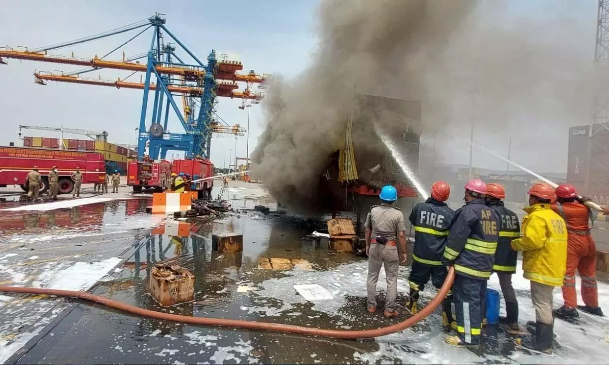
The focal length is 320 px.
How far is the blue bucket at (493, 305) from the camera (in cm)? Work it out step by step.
Edges: (492, 288), (492, 324)
Real size ≈ 39.4 cm
Apparent size = 324 − 288 = 36 px
Depth = focal length × real size ÷ apparent size = 320 × 39.4 ÷ 36 = 350.2 cm
